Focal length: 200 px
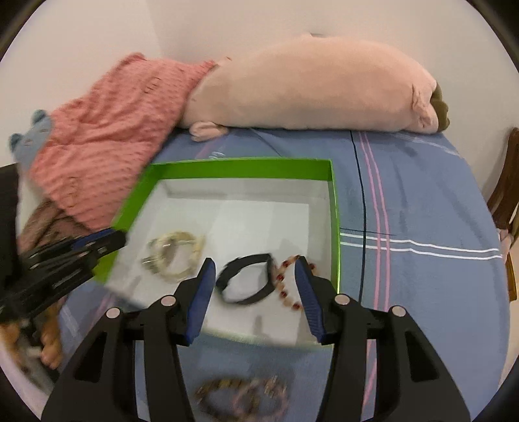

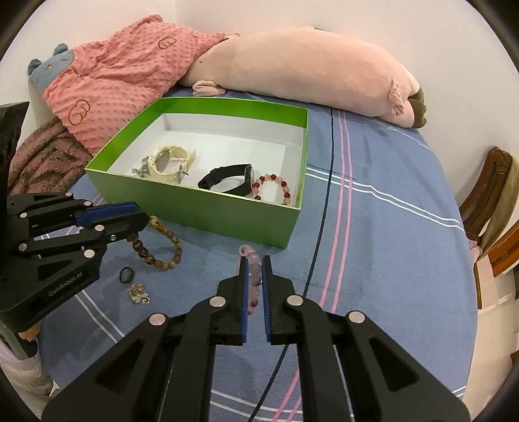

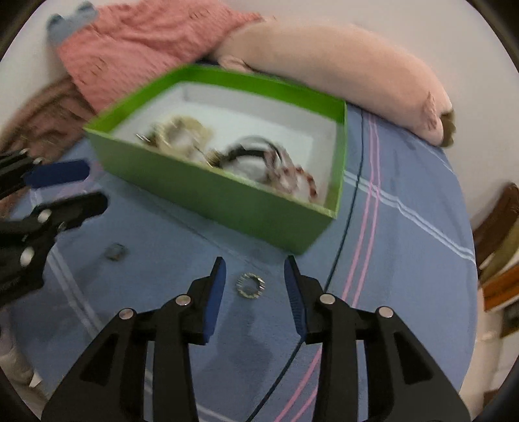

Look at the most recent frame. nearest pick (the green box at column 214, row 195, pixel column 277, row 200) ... Pixel column 277, row 200
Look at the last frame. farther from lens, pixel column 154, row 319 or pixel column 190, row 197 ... Pixel column 190, row 197
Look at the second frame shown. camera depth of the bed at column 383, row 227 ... 239 mm
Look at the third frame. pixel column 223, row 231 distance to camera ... 188 mm
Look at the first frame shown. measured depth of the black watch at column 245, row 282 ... 225 mm
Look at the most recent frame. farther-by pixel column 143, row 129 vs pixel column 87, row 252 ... 100 mm
